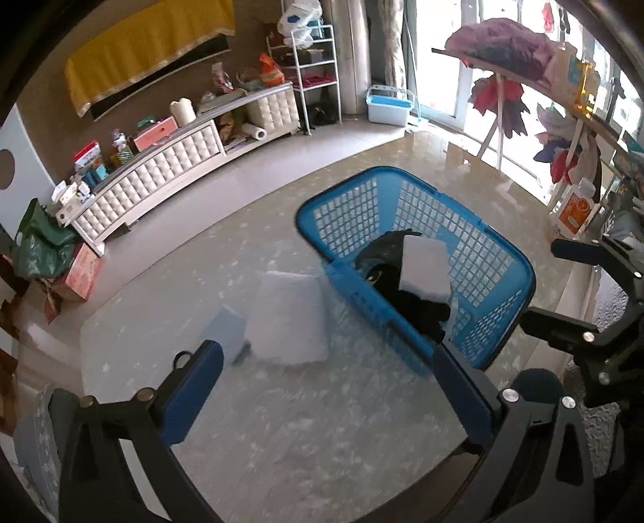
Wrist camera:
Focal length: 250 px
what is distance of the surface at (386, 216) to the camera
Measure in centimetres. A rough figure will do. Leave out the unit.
37
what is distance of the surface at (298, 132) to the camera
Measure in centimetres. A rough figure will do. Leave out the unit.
158
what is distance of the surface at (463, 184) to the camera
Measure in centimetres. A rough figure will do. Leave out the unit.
48
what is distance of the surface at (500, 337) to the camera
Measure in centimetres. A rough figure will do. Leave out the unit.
17
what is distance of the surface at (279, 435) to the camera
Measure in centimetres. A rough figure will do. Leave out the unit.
25
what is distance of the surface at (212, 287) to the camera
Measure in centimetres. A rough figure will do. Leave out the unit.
39
